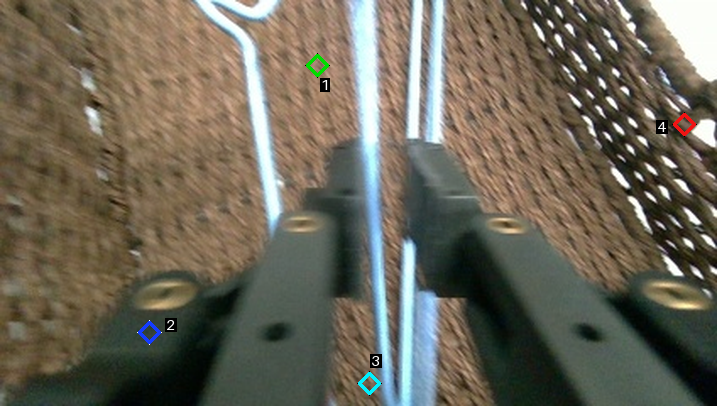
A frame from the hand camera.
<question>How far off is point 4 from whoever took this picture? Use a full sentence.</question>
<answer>Point 4 has a depth from the camera of 16.2 cm.</answer>
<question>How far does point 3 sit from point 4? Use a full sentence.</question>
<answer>Point 3 lies at a distance from point 4 of about 18.2 cm.</answer>
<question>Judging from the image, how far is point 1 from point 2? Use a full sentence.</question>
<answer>The distance of point 1 from point 2 is about 17.7 cm.</answer>
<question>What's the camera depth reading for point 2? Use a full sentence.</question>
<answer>From the lens, point 2 is about 5.5 cm away.</answer>
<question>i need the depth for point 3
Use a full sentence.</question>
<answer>By my estimate, point 3 is 16.6 cm from the camera.</answer>
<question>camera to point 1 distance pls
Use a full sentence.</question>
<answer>The distance between the lens and point 1 is 20.3 cm.</answer>
